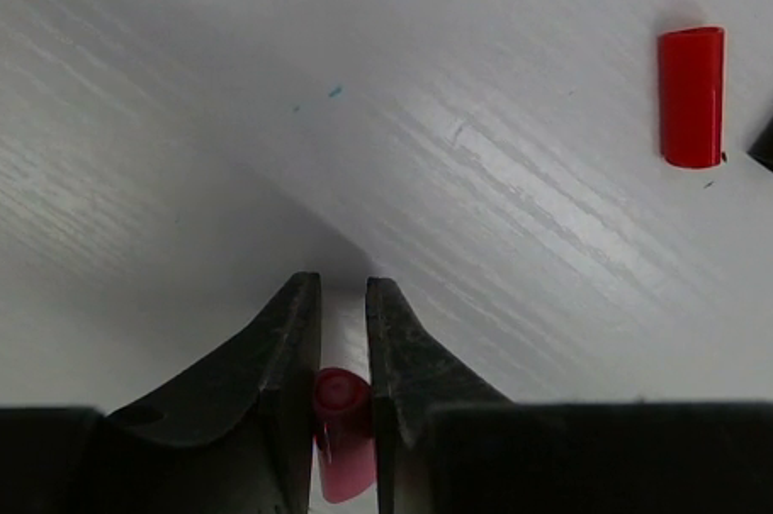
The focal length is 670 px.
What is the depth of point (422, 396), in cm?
8.1
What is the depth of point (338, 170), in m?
0.143
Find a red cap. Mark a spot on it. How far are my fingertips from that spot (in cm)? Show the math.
Where the fingertips would meet: at (344, 288), depth ≈ 14.9 cm
Red cap: at (692, 53), depth ≈ 14.1 cm
Ahead = object depth − fingertip depth = 14.1 − 14.9 = -0.8 cm
Right of the fingertips ≈ 7.5 cm
Down from the fingertips ≈ -5.1 cm
Straight-line distance = √(ahead² + right² + down²) = √((-0.8)² + 7.5² + (-5.1)²) = 9.1 cm
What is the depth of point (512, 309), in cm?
16.0
